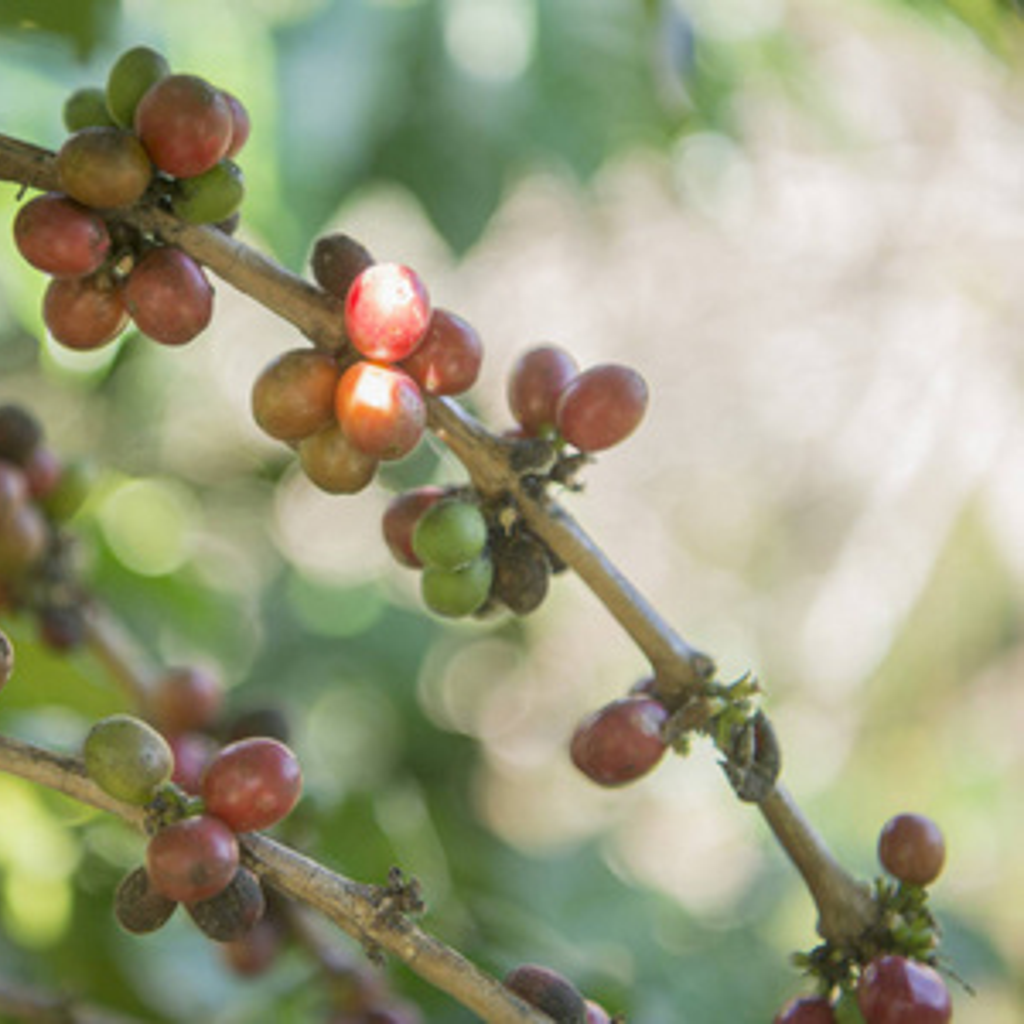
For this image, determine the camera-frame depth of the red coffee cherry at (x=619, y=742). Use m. 0.395
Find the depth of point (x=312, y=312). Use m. 0.392
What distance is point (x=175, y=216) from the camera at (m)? 0.391
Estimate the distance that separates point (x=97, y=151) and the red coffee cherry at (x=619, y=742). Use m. 0.124
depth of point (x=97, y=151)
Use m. 0.376
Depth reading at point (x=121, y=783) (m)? 0.370
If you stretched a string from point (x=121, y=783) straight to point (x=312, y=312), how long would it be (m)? 0.081
